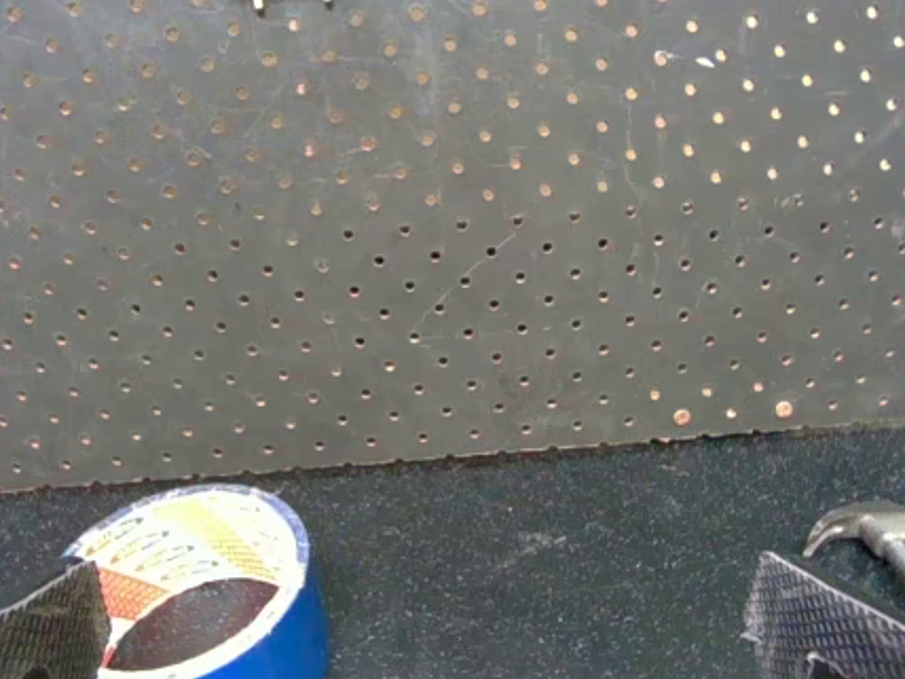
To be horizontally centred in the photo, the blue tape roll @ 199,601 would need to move right.
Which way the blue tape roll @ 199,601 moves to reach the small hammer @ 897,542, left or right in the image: right.
